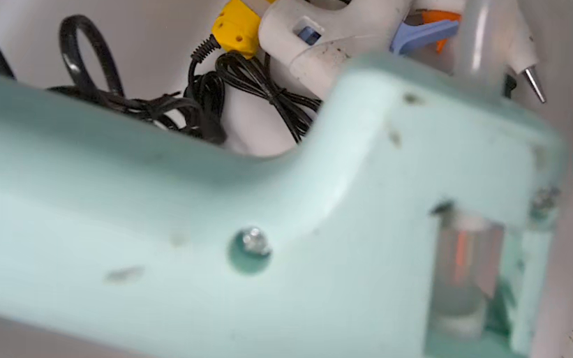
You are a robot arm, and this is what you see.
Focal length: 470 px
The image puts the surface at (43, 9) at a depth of 11.2 inches.
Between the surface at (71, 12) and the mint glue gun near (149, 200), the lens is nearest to the mint glue gun near (149, 200).
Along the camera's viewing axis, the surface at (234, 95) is 14.5 inches out.
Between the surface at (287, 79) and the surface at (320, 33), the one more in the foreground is the surface at (320, 33).
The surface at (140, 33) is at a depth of 13.2 inches.
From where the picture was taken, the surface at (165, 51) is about 14.2 inches away.
